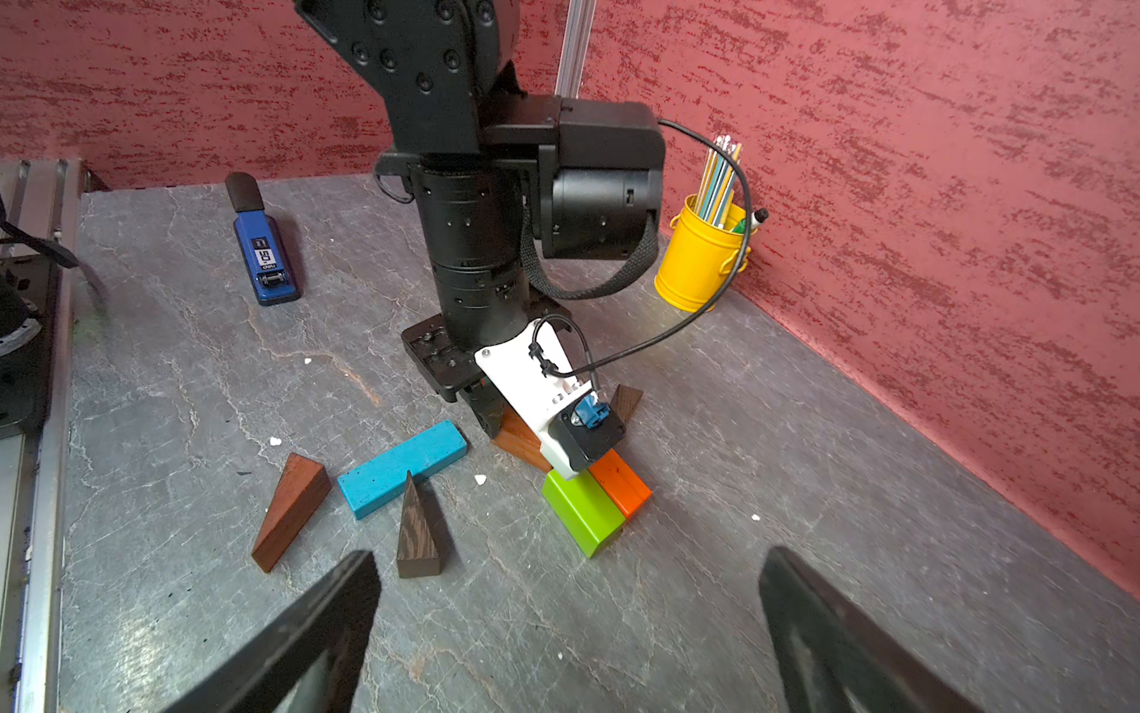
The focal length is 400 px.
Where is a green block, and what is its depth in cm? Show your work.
Pixel: (579, 501)
Opposite edges: (561, 521), (603, 489)
Size in the image = √((603 − 561)² + (521 − 489)²) = 53 px
True size ≈ 3.8 cm
Depth = focal length × true size ÷ size in the image = 400 × 3.8 ÷ 53 = 28.7 cm
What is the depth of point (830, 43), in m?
0.464
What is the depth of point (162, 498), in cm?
26.7
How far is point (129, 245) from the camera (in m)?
0.413
